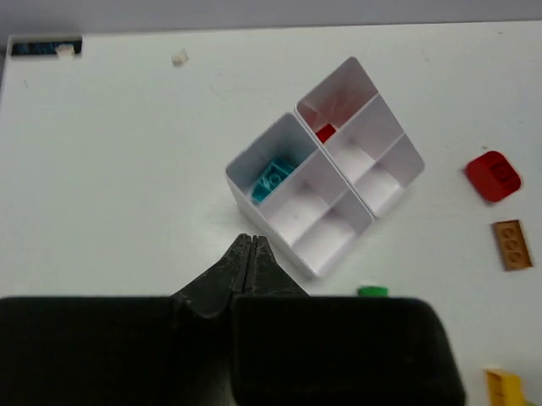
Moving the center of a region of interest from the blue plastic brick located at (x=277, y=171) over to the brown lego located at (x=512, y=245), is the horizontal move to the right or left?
right
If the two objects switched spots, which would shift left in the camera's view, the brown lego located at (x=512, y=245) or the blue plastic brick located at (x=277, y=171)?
the brown lego
